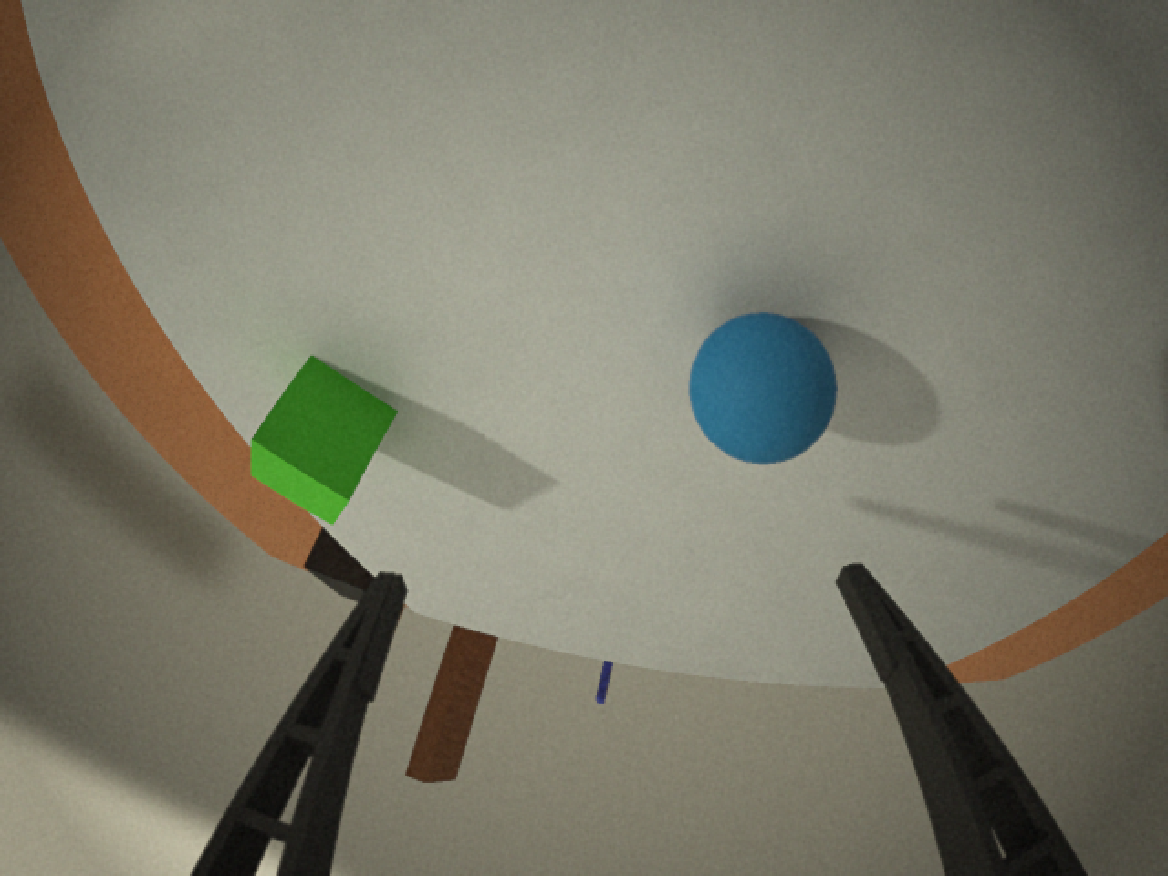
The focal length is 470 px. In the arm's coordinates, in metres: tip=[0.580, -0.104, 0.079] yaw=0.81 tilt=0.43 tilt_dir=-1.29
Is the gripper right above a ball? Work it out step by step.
Ball: pixel (763, 387)
Spot straight below the gripper: (668, 372)
Gap right in the picture ≈ 0.021 m
Gap up in the picture ≈ 0.033 m (measured parallel to the ground, though from here the point appears below the landing spot)
Picture right, in the arm's axes = (cos(yaw), sin(yaw)) = (cos(0.81), sin(0.81)) = (0.689, 0.724)
Picture up, in the arm's axes = (-sin(yaw), cos(yaw)) = (-0.724, 0.689)
Move = gap right × picture right + gap up × picture up = 0.021 × (0.689, 0.724) + 0.033 × (-0.724, 0.689) = (-0.009, 0.038) m
Target = tip + move = (0.580, -0.104) + (-0.009, 0.038) = (0.571, -0.066) m
Distance to move = √((-0.009)² + 0.038²) = 0.039 m
Lined up (within 0.02 m)? 0.039 ≥ 0.02, so no
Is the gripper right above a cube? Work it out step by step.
Cube: pixel (320, 440)
Spot straight below the gripper: (668, 372)
Gap right in the picture ≈ -0.131 m
Gap up in the picture ≈ -0.034 m
Picture right, in the arm's axes = (cos(yaw), sin(yaw)) = (cos(0.81), sin(0.81)) = (0.689, 0.724)
Picture up, in the arm's axes = (-sin(yaw), cos(yaw)) = (-0.724, 0.689)
Move = gap right × picture right + gap up × picture up = -0.131 × (0.689, 0.724) + (-0.034) × (-0.724, 0.689) = (-0.066, -0.118) m
Target = tip + move = (0.580, -0.104) + (-0.066, -0.118) = (0.514, -0.222) m
Distance to move = √((-0.066)² + (-0.118)²) = 0.135 m
Lined up (within 0.02 m)? 0.135 ≥ 0.02, so no
